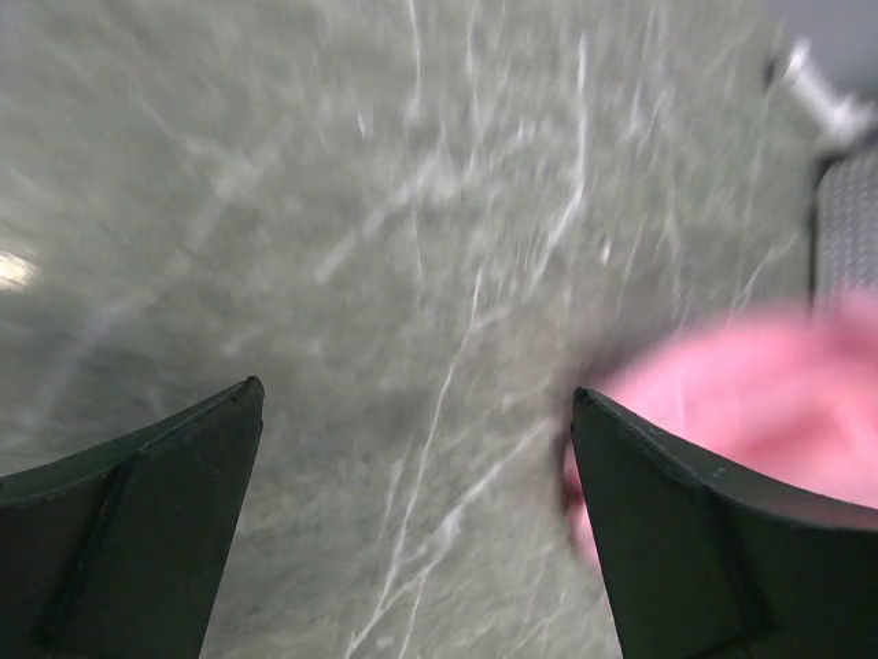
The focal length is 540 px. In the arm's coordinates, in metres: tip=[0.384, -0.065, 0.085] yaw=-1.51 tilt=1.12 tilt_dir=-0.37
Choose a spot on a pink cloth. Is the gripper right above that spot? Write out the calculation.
Pink cloth: at (770, 387)
Going straight down, the gripper lands at: (302, 388)
Error right in the image ≈ 0.184 m
Error up in the image ≈ 0.002 m
Image right, in the arm's axes = (cos(yaw), sin(yaw)) = (cos(-1.51), sin(-1.51)) = (0.061, -0.998)
Image up, in the arm's axes = (-sin(yaw), cos(yaw)) = (0.998, 0.061)
Move = error right × image right + error up × image up = 0.184 × (0.061, -0.998) + 0.002 × (0.998, 0.061) = (0.013, -0.184) m
Goal = tip + move = (0.384, -0.065) + (0.013, -0.184) = (0.397, -0.249) m
Length of the move = √(0.013² + (-0.184)²) = 0.184 m
Lined up (within 0.02 m)? 0.184 ≥ 0.02, so no
